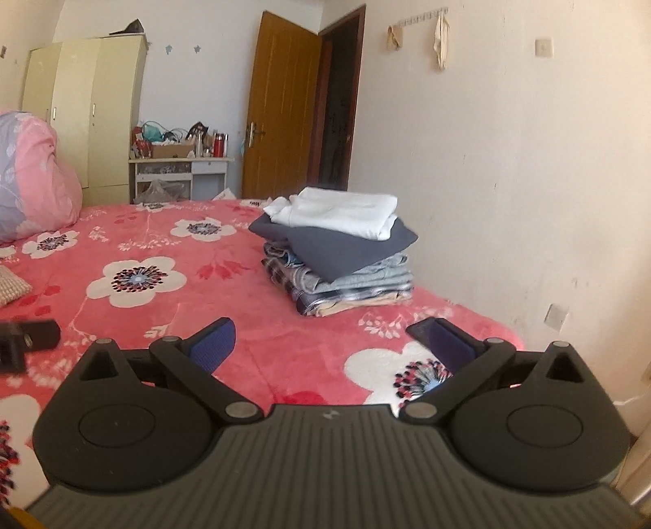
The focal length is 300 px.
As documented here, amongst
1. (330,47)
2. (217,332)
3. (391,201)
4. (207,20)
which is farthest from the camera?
(330,47)

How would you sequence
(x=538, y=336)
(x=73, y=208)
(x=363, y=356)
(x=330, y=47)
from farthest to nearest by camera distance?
(x=330, y=47) > (x=538, y=336) > (x=73, y=208) > (x=363, y=356)

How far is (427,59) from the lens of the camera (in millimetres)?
1428

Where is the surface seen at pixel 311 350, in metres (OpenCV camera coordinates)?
(-0.026, 0.152, 0.441)

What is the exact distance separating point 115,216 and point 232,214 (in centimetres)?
51.1

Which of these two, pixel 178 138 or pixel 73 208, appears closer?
pixel 73 208

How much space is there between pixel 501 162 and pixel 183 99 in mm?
2494

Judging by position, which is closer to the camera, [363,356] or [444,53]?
[363,356]

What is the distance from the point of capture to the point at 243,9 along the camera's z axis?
2.127 meters

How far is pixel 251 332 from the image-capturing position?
0.469 metres

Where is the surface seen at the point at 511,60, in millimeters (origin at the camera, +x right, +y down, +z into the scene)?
(829, -859, 987)

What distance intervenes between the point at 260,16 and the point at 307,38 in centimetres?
53.9

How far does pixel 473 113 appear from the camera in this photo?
4.089 feet

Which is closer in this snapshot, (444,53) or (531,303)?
(531,303)

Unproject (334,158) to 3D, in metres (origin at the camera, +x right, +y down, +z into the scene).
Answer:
(0.055, -0.873, 2.820)

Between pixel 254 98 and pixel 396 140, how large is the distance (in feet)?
4.120

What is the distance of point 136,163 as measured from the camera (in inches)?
75.73

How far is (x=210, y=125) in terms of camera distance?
240.6cm

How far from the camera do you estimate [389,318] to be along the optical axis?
21.45 inches

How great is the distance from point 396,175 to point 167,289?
155.2cm

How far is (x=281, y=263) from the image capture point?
1.903 feet

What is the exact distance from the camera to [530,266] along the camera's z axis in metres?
1.087

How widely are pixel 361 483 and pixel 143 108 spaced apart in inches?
112.52
